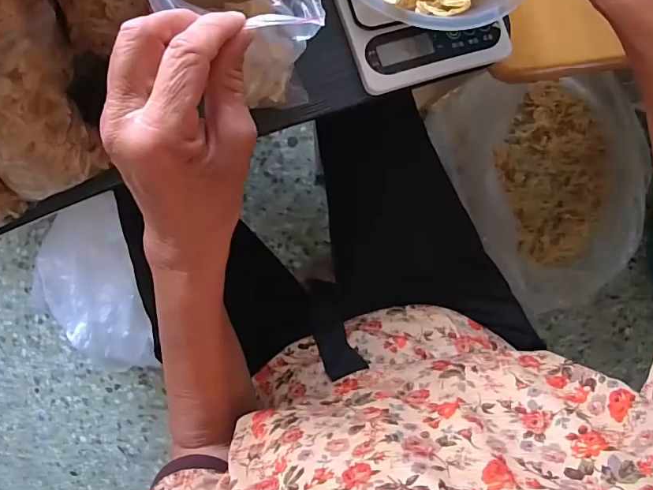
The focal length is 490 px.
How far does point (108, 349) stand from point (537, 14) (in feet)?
2.836

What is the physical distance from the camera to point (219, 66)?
0.711ft

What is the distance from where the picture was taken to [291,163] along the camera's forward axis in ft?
2.945

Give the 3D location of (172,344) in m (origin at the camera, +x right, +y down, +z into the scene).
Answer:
(-0.102, 0.067, 0.306)

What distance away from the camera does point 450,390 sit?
0.985 feet

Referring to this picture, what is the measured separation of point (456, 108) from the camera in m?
0.680

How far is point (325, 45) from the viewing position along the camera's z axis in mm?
385

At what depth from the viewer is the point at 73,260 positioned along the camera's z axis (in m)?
0.787

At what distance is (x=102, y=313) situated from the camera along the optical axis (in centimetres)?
80.7

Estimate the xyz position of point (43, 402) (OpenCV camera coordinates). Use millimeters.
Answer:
(-672, 386, 968)

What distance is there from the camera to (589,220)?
0.904 metres

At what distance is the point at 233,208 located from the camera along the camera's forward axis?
0.246 m

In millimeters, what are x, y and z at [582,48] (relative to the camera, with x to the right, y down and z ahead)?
(284, -214, 451)
